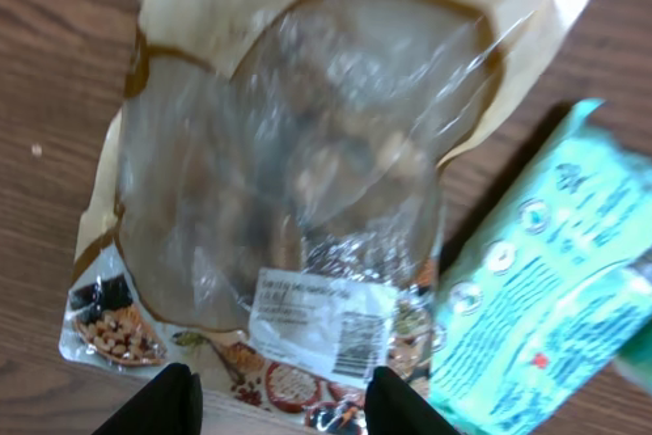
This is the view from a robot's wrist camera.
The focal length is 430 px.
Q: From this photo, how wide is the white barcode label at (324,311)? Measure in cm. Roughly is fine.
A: ~3 centimetres
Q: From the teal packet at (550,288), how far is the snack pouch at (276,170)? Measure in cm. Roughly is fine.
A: ~11 centimetres
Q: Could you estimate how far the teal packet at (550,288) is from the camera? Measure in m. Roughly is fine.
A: ~0.16 metres
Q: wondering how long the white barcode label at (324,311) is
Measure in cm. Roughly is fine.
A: ~4 centimetres
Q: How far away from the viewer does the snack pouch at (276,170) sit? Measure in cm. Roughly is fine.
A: ~12 centimetres
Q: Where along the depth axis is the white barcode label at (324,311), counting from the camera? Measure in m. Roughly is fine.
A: ~0.13 metres
